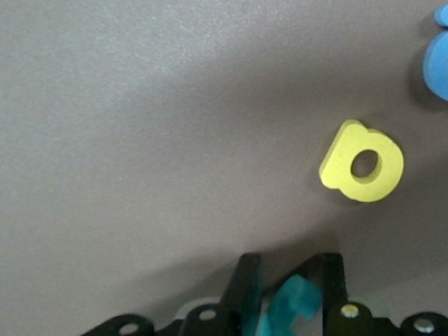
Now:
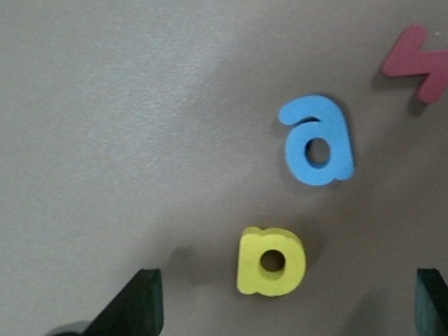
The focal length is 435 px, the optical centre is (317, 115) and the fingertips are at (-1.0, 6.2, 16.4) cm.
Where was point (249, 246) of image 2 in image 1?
[351, 138]
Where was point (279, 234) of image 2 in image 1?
[387, 138]
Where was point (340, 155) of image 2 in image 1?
out of view
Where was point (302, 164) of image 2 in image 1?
[443, 71]
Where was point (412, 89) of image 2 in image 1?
out of view
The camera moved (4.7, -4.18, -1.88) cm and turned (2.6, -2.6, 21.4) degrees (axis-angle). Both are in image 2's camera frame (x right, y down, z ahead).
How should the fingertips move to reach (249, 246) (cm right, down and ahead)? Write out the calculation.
In image 1: (351, 138)
Lens distortion: small
Corrected for the turn = (351, 138) rotated by (-2.6, 2.6, -21.4) degrees = (380, 140)
Shift in x = 380 - 249 = 131 px
Pixels from centre = 380 - 317 = 63 px
Depth = (focal length * move right - pixels from centre * move ahead) / shift = (435 * 4.7 - 63 * (-1.88)) / 131 = (2044.5 - (-118.44)) / 131 = 2162.94 / 131 = 16.5 cm
Right of the camera = (x - centre x) * depth / focal length = (249 - 317) * 16.5 / 435 = -2.6 cm
Down from the camera = (y - centre y) * depth / focal length = (246 - 115) * 16.5 / 435 = 5.0 cm
Offset = (right, down, depth) - fingertips = (-2.6, 5.0, 16.5) - (-1.0, 6.2, 16.4) = (-1.6, -1.2, 0.1) cm
If I closed now, would that point be between the fingertips? maybe
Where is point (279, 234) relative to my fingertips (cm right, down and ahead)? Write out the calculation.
In image 1: (387, 138)
Lens distortion: small
Corrected for the turn = (387, 138) rotated by (-2.6, 2.6, -21.4) degrees = (414, 127)
Shift in x = 414 - 279 = 135 px
Pixels from centre = 414 - 317 = 97 px
Depth = (focal length * move right - pixels from centre * move ahead) / shift = (435 * 4.7 - 97 * (-1.88)) / 135 = (2044.5 - (-182.36)) / 135 = 2226.86 / 135 = 16.5 cm
Right of the camera = (x - centre x) * depth / focal length = (279 - 317) * 16.5 / 435 = -1.4 cm
Down from the camera = (y - centre y) * depth / focal length = (234 - 115) * 16.5 / 435 = 4.5 cm
Offset = (right, down, depth) - fingertips = (-1.4, 4.5, 16.5) - (-1.0, 6.2, 16.4) = (-0.4, -1.7, 0.1) cm
If I closed now, would that point be between the fingertips? maybe
